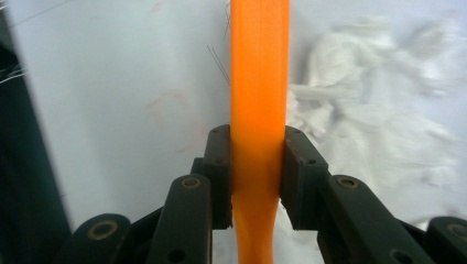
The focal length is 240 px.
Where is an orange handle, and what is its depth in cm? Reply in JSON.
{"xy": [260, 15], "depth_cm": 8.2}
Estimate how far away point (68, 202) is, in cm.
17.3
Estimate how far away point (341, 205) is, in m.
0.062
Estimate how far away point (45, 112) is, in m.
0.184
